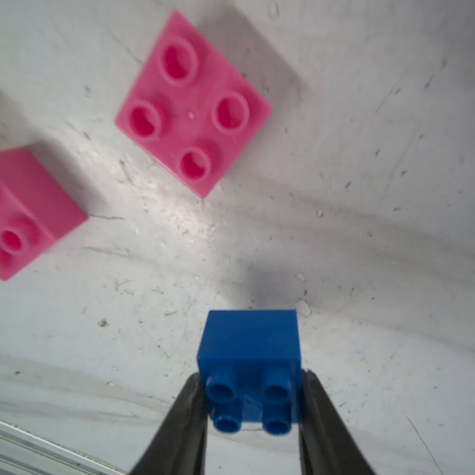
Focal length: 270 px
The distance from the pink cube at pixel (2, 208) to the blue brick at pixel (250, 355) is 8.8 centimeters.
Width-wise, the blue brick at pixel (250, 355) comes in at 3.1 centimeters.
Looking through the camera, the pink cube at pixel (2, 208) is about 8.4 centimeters away.
